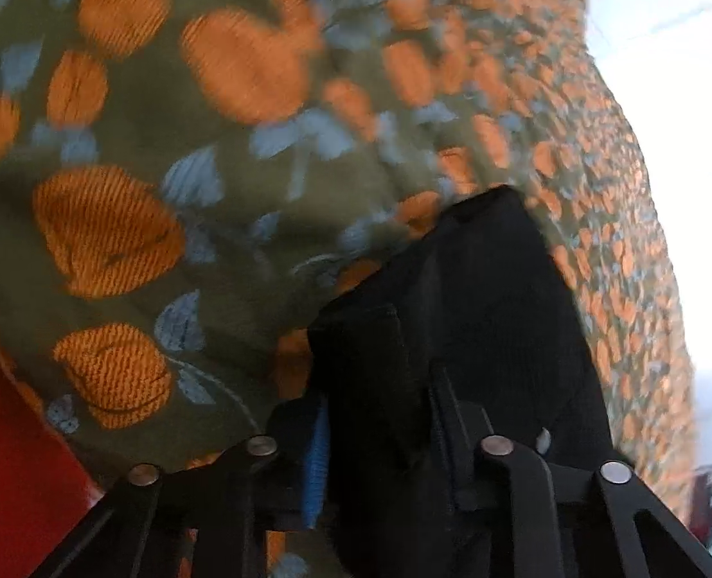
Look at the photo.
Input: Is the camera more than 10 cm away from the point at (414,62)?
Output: Yes.
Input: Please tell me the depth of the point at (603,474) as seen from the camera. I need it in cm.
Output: 6.2 cm.
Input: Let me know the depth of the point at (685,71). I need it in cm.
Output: 135.6 cm.
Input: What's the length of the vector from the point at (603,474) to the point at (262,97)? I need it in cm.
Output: 15.3 cm.
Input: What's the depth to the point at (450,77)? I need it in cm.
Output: 24.1 cm.
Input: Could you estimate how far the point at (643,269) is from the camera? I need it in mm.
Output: 708 mm.
